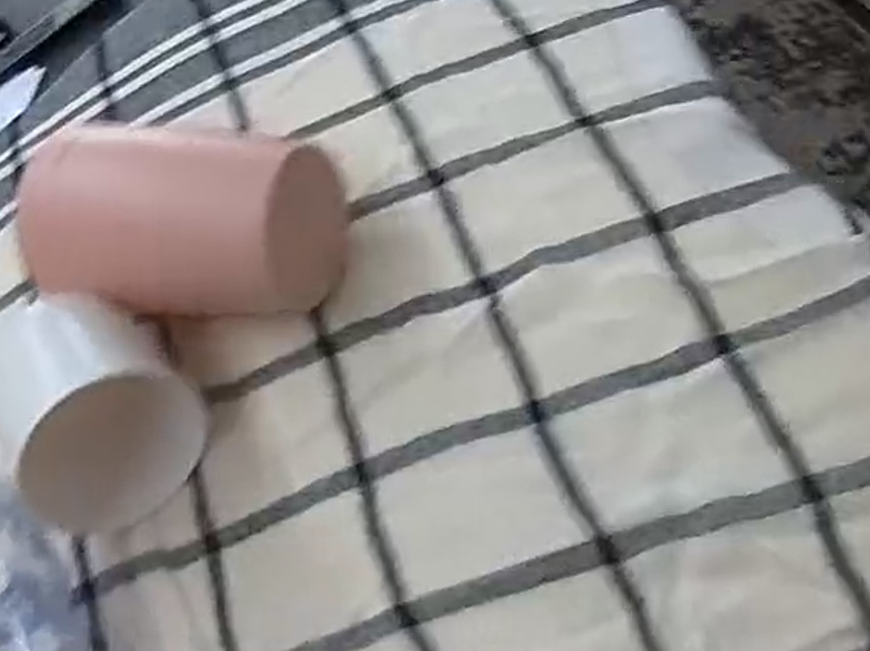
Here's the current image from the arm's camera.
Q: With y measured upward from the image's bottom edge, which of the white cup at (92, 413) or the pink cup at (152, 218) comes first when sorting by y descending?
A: The pink cup.
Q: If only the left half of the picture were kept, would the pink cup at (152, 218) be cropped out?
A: No.
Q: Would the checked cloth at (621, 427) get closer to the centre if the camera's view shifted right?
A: Yes.
